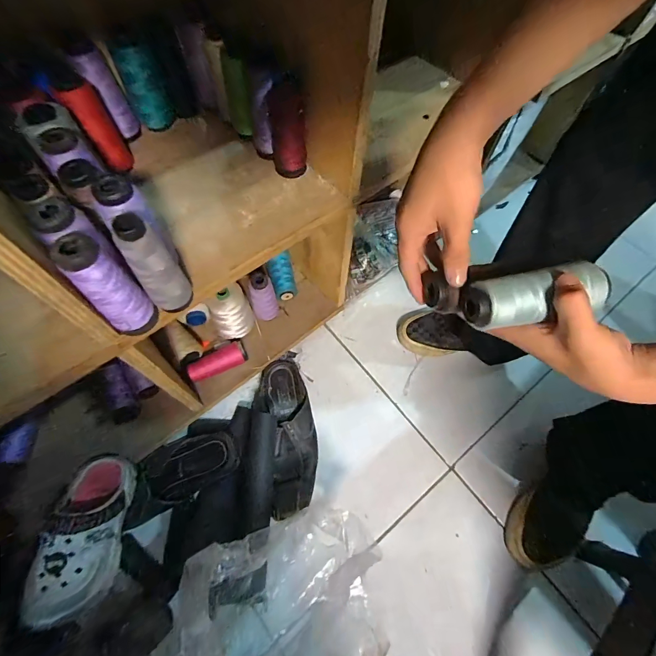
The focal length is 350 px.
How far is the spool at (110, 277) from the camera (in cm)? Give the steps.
Edge pixels: (61, 237), (148, 330)
Actual size ≈ 11.8 cm
Size in the image = sqrt((148 - 61)^2 + (330 - 237)^2) = 127 px
Depth = focal length * actual size / size in the image = 350 * 11.8 / 127 = 32.5 cm
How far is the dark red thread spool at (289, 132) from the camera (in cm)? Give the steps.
Edge pixels: (283, 75), (294, 178)
Actual size ≈ 13.2 cm
Size in the image = sqrt((294 - 283)^2 + (178 - 75)^2) = 104 px
Depth = focal length * actual size / size in the image = 350 * 13.2 / 104 = 44.4 cm
